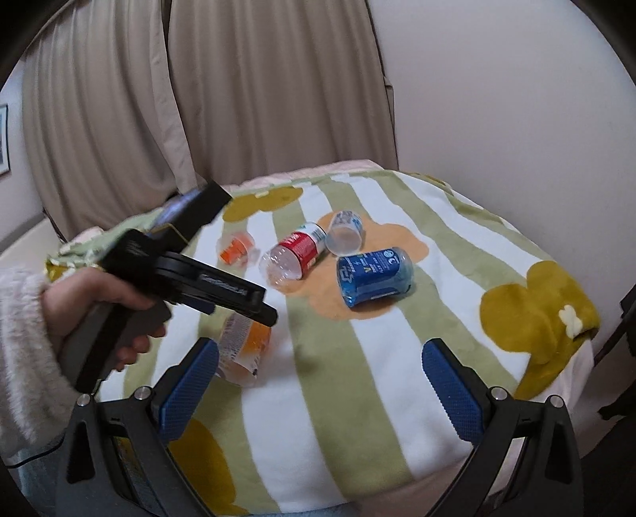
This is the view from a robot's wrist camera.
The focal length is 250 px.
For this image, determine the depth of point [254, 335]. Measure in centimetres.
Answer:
24
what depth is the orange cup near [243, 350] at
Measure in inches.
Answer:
9
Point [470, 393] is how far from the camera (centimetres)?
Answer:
7
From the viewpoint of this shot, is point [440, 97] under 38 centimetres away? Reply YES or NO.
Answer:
NO.
